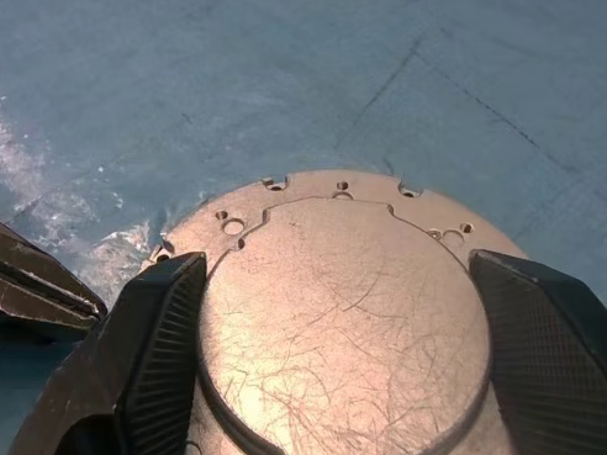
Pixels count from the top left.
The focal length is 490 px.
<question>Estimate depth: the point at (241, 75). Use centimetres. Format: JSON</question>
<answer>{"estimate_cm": 23.0}</answer>
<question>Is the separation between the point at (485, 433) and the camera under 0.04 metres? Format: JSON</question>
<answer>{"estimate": false}</answer>
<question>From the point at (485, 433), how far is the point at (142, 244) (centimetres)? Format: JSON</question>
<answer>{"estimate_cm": 12.1}</answer>
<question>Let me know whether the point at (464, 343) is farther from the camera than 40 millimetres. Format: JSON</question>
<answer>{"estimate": true}</answer>
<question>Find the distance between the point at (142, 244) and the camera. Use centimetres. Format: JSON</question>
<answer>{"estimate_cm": 16.5}</answer>
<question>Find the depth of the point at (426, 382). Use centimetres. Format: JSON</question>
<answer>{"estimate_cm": 8.7}</answer>
